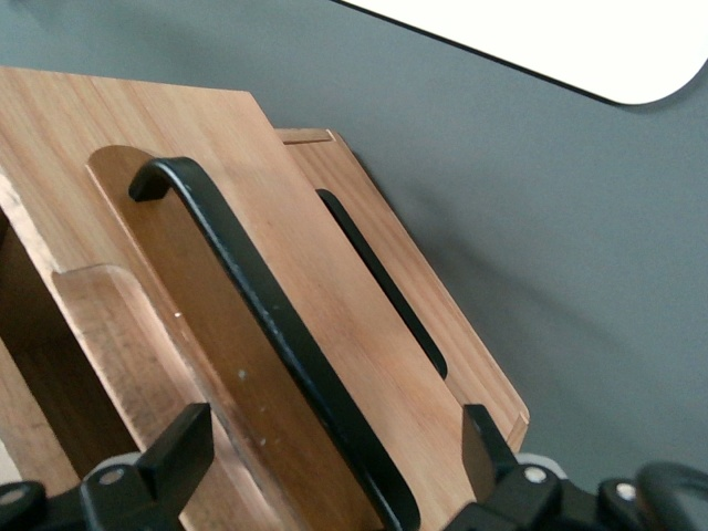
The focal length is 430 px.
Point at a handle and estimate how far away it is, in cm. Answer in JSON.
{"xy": [355, 439], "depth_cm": 14.9}
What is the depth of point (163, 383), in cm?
15.1
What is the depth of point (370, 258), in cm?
30.8
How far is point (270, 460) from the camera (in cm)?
14.8
